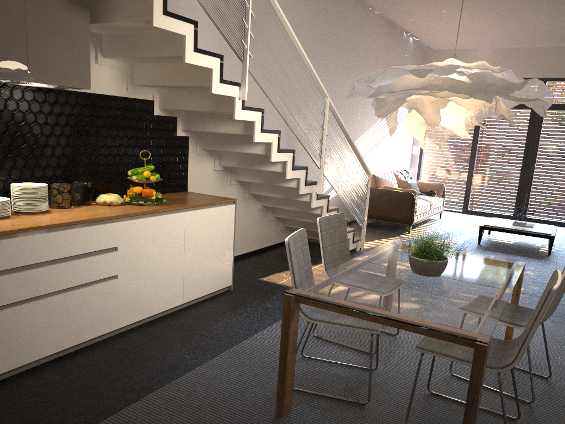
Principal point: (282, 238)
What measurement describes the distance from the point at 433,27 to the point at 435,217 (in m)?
3.66

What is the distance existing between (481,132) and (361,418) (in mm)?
9377

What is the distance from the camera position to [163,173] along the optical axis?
14.7 feet

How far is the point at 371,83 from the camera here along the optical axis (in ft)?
9.65

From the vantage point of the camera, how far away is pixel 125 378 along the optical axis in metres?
2.96

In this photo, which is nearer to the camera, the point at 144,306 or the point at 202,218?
the point at 144,306

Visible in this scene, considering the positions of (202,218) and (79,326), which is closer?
(79,326)

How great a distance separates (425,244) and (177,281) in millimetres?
2016

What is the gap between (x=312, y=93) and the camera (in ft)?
15.6

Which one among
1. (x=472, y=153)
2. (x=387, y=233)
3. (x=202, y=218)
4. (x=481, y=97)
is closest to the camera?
(x=481, y=97)

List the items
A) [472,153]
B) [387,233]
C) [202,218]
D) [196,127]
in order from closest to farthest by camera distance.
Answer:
[202,218]
[196,127]
[387,233]
[472,153]

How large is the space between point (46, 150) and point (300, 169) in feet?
7.65

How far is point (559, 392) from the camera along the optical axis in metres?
3.13

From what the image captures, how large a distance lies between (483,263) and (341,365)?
1.22 metres

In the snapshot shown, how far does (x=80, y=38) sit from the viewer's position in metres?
3.17

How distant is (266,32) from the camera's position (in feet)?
12.9

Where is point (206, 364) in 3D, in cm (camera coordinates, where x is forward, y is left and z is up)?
(320, 50, -82)

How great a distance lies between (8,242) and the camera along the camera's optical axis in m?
2.72

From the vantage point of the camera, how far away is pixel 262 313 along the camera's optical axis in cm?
417

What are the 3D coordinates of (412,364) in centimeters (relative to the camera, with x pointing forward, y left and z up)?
(338, -90, -87)

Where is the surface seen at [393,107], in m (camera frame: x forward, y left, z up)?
(2.59, -0.59, 0.69)

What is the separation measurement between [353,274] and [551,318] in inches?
105

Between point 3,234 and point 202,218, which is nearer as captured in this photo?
point 3,234
